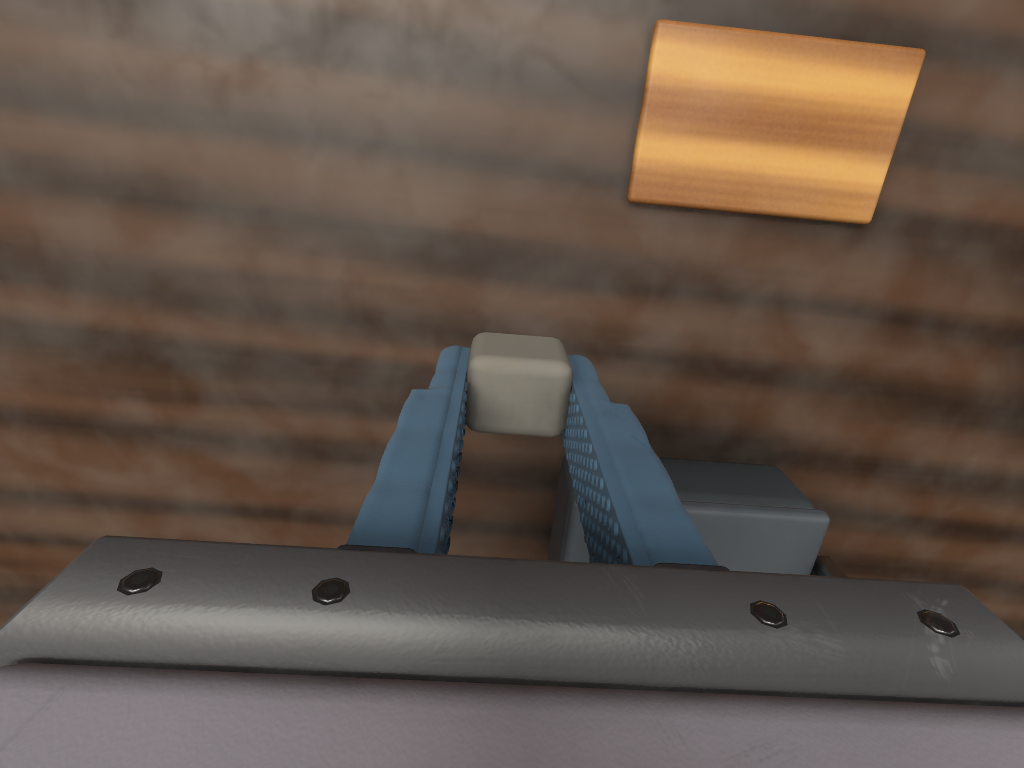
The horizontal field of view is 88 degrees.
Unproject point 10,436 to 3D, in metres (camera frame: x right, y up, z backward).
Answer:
(-0.301, -0.032, -0.318)

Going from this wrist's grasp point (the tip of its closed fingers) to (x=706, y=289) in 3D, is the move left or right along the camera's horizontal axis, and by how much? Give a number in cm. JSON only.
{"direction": "right", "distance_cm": 10.7}

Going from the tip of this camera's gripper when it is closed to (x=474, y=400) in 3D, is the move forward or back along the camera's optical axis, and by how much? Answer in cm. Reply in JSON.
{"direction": "back", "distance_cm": 3.5}

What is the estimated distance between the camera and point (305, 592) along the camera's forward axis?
68 millimetres

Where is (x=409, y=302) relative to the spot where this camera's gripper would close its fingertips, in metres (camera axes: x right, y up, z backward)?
(-0.058, 0.043, -0.084)

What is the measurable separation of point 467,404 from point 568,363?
3.6cm

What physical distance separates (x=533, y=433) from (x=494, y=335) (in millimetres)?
40

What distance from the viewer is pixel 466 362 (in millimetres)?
186

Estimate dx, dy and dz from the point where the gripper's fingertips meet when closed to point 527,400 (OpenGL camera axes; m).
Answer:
(0.004, -0.007, 0.035)

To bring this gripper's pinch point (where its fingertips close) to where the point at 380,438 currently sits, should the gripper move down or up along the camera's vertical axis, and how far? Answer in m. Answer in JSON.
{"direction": "down", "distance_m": 0.035}

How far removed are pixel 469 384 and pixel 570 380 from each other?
3.3 cm

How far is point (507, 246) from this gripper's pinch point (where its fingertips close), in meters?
0.103

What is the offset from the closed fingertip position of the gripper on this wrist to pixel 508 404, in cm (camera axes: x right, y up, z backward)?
(-0.2, -0.9, 3.4)

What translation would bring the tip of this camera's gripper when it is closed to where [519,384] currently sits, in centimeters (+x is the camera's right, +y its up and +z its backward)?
(0.1, -0.2, 3.7)

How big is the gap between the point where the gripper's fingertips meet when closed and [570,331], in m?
0.102

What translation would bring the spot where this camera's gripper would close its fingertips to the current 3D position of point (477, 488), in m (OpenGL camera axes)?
(-0.023, -0.069, -0.130)

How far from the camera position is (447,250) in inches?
11.13

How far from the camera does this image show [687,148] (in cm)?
26.1

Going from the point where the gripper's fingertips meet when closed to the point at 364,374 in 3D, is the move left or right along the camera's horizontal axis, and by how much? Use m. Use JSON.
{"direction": "left", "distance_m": 0.087}

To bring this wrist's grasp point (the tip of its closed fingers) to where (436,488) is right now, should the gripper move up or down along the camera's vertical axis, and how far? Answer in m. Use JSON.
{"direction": "down", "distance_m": 0.024}
